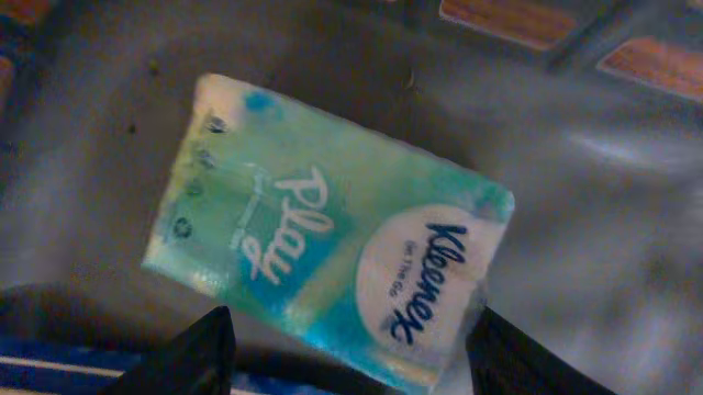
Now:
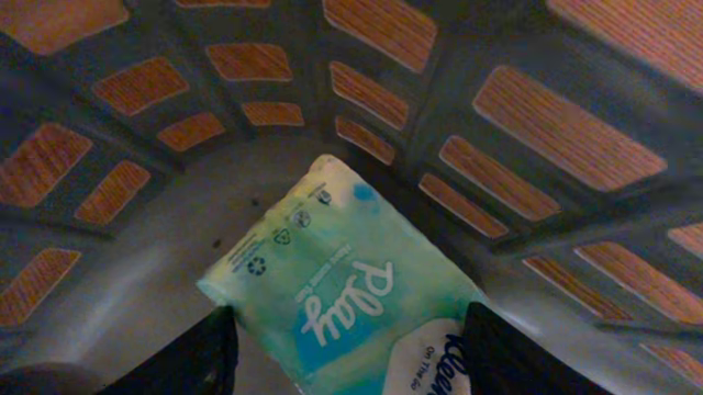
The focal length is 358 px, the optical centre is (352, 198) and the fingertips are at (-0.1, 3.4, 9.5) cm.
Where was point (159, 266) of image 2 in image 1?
[74, 169]
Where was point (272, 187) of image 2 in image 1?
[168, 51]
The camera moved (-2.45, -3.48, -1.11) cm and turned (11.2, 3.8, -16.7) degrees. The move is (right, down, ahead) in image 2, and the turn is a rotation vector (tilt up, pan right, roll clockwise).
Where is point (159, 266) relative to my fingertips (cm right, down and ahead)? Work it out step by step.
Match in image 1: (74, 169)
Lens distortion: small
Without the rotation = (74, 169) rotated by (-11.2, -3.8, 16.7) degrees = (51, 153)
Shift in y = 153 − 266 = -113 px
Pixels from centre = 153 − 198 = -45 px
Depth = (focal length × move down − pixels from centre × move ahead) ÷ shift = (358 × (-3.48) − (-45) × (-1.11)) ÷ (-113) = (-1245.84 − 49.95) ÷ (-113) = -1295.79 ÷ (-113) = 11.5 cm
Right of the camera = (x − centre x) × depth ÷ focal length = (159 − 352) × 11.5 ÷ 358 = -6.2 cm
Down from the camera = (y − centre y) × depth ÷ focal length = (266 − 198) × 11.5 ÷ 358 = 2.2 cm
Offset = (right, down, depth) − fingertips = (-6.2, 2.2, 11.5) − (-0.1, 3.4, 9.5) = (-6.1, -1.2, 2.0) cm
Is that point where the fingertips would close? no
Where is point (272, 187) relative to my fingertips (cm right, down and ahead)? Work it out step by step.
Match in image 1: (168, 51)
Lens distortion: small
Without the rotation = (168, 51) rotated by (-11.2, -3.8, 16.7) degrees = (191, 77)
Shift in y = 77 − 187 = -110 px
Pixels from centre = 77 − 198 = -121 px
Depth = (focal length × move down − pixels from centre × move ahead) ÷ shift = (358 × (-3.48) − (-121) × (-1.11)) ÷ (-110) = (-1245.84 − 134.31) ÷ (-110) = -1380.15 ÷ (-110) = 12.5 cm
Right of the camera = (x − centre x) × depth ÷ focal length = (272 − 352) × 12.5 ÷ 358 = -2.8 cm
Down from the camera = (y − centre y) × depth ÷ focal length = (187 − 198) × 12.5 ÷ 358 = -0.4 cm
Offset = (right, down, depth) − fingertips = (-2.8, -0.4, 12.5) − (-0.1, 3.4, 9.5) = (-2.7, -3.8, 3.0) cm
Is that point where the fingertips would close? no
